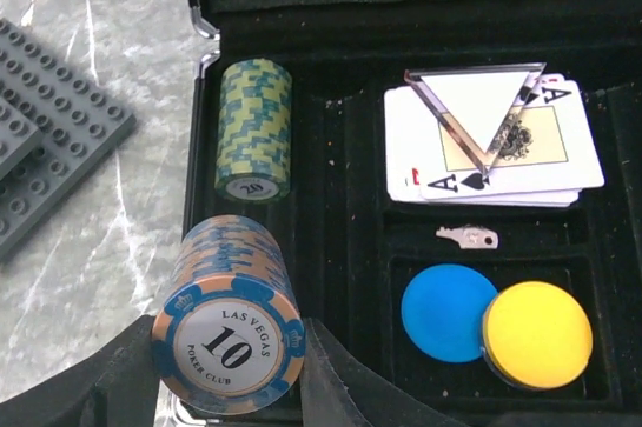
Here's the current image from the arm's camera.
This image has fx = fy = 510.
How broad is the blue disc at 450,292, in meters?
0.039 meters.
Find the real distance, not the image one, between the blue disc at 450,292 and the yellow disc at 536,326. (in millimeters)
41 millimeters.
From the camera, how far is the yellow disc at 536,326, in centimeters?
23.9 centimeters.
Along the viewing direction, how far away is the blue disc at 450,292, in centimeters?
25.7 centimeters.
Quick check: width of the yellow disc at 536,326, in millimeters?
51 millimeters.
